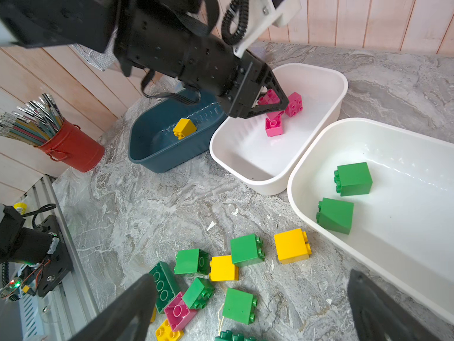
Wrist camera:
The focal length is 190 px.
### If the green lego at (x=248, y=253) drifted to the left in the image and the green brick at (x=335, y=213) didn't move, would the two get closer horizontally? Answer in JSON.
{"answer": "no"}

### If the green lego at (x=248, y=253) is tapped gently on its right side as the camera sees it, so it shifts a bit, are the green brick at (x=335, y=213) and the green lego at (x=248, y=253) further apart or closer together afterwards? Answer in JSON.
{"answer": "further apart"}

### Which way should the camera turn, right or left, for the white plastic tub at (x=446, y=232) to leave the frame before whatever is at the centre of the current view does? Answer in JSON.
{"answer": "left"}

